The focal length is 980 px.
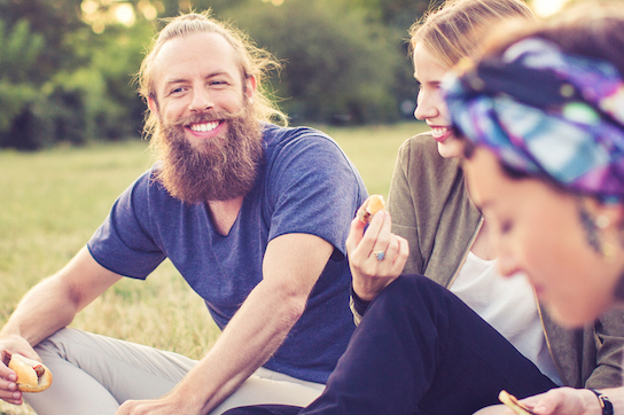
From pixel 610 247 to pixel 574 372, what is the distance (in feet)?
6.39

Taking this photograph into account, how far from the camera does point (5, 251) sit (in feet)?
33.2

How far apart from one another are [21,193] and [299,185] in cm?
1502

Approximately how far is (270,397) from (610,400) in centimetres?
122

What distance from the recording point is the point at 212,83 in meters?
3.96

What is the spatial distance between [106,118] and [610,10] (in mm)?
37113

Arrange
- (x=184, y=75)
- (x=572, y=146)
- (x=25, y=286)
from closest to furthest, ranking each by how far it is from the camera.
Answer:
1. (x=572, y=146)
2. (x=184, y=75)
3. (x=25, y=286)

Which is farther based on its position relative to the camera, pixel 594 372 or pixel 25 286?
pixel 25 286

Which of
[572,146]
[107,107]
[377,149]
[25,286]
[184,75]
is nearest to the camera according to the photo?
[572,146]

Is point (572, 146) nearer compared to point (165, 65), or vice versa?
point (572, 146)

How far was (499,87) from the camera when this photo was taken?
57.8 inches

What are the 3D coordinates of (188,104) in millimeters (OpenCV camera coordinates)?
(-496, -413, 3920)

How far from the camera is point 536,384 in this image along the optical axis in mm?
3118

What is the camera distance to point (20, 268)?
892 cm

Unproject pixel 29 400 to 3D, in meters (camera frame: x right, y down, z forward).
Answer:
(-1.13, 0.77, 3.86)

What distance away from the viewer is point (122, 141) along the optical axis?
126ft

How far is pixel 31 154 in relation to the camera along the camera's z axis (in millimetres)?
32133

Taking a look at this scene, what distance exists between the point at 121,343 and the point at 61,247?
6.56m

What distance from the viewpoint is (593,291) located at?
1506 millimetres

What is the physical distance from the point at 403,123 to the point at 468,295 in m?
58.8

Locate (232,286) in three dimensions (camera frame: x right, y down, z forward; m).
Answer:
(-0.31, 0.31, 3.86)

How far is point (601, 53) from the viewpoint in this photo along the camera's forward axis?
4.74ft

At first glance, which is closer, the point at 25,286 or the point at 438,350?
the point at 438,350
